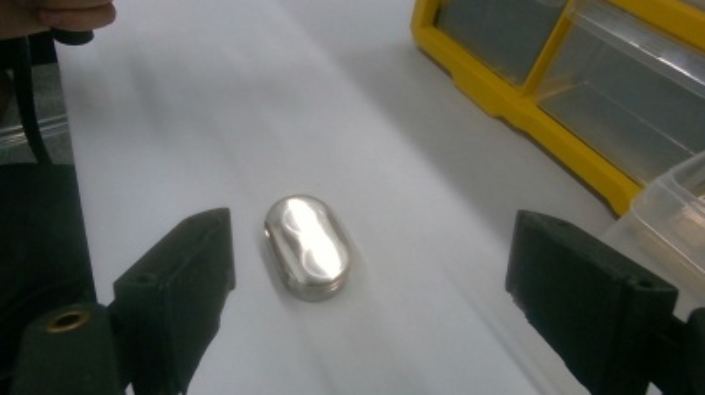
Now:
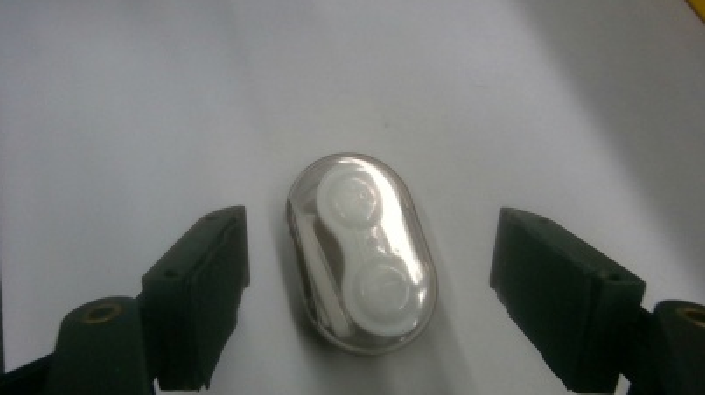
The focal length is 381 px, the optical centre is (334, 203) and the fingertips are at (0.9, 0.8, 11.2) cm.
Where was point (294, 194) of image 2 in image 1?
[268, 218]
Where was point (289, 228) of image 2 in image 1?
[268, 237]
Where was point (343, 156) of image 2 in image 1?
[294, 196]
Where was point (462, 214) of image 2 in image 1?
[368, 226]
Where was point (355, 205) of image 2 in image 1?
[303, 218]
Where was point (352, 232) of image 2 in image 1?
[302, 233]
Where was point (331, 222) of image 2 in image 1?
[290, 230]
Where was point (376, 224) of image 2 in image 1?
[316, 227]
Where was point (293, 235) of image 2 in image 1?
[270, 240]
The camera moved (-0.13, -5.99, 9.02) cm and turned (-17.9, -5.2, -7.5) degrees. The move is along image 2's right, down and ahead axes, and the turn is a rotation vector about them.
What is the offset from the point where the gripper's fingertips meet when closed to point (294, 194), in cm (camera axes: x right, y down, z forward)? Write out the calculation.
Match in image 1: (268, 218)
Lens distortion: small
Corrected for the turn = (268, 218) rotated by (17.9, 5.2, 7.5) degrees = (308, 90)
Parallax in y = 90 - 194 = -104 px
Pixels from centre = 90 - 203 = -113 px
Depth = (focal length * move down - pixels from centre * move ahead) / parallax = (381 * (-5.99) - (-113) * 9.02) / (-104) = (-2282.19 - (-1019.26)) / (-104) = -1262.93 / (-104) = 12.1 cm
Right of the camera = (x - centre x) * depth / focal length = (294 - 334) * 12.1 / 381 = -1.3 cm
Down from the camera = (y - centre y) * depth / focal length = (194 - 203) * 12.1 / 381 = -0.3 cm
From the fingertips = (right, down, depth) - fingertips = (-1.3, -0.3, 12.1) - (0.9, 0.8, 11.2) = (-2.2, -1.1, 0.9) cm
Would closing now pinch that exact spot? maybe
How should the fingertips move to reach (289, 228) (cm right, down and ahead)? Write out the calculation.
Match in image 1: (268, 237)
Lens distortion: small
Corrected for the turn = (268, 237) rotated by (17.9, 5.2, 7.5) degrees = (306, 110)
Parallax in y = 110 - 228 = -118 px
Pixels from centre = 110 - 203 = -93 px
Depth = (focal length * move down - pixels from centre * move ahead) / parallax = (381 * (-5.99) - (-93) * 9.02) / (-118) = (-2282.19 - (-838.86)) / (-118) = -1443.33 / (-118) = 12.2 cm
Right of the camera = (x - centre x) * depth / focal length = (289 - 334) * 12.2 / 381 = -1.4 cm
Down from the camera = (y - centre y) * depth / focal length = (228 - 203) * 12.2 / 381 = 0.8 cm
From the fingertips = (right, down, depth) - fingertips = (-1.4, 0.8, 12.2) - (0.9, 0.8, 11.2) = (-2.3, 0.0, 1.0) cm
Would closing now pinch that exact spot? maybe
